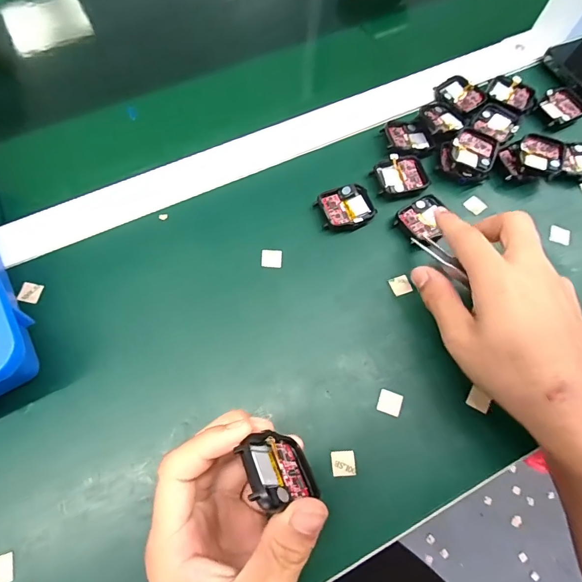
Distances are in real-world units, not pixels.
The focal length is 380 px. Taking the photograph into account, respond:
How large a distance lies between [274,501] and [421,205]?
0.27 metres

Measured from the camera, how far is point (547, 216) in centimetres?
35.7

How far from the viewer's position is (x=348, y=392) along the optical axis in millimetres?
280

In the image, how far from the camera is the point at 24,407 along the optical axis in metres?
0.26

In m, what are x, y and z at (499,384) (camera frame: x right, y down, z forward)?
(0.130, 0.059, 0.247)

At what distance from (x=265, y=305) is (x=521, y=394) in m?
0.18

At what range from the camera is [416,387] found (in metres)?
0.28

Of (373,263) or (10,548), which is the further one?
(373,263)

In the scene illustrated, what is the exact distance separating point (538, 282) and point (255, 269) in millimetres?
192

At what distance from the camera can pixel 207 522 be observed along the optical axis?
0.20 m

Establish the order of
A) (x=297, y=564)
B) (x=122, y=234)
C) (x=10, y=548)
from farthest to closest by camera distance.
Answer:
(x=122, y=234)
(x=10, y=548)
(x=297, y=564)

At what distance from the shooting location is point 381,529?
24.4 cm

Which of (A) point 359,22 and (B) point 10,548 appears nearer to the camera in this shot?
(B) point 10,548

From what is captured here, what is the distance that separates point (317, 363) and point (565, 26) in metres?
0.43

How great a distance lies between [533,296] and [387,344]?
0.328 feet

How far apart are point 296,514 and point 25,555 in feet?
0.61

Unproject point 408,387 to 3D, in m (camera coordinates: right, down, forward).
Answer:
(0.085, 0.071, 0.285)

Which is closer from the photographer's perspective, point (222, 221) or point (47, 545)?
point (47, 545)

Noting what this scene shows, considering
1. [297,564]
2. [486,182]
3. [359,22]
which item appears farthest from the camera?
[359,22]

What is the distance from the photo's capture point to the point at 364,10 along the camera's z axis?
1148 mm

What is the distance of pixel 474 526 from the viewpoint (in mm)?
911

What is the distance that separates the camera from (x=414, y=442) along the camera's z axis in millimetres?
267

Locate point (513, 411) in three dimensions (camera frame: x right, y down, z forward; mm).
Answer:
(139, 76, 247)
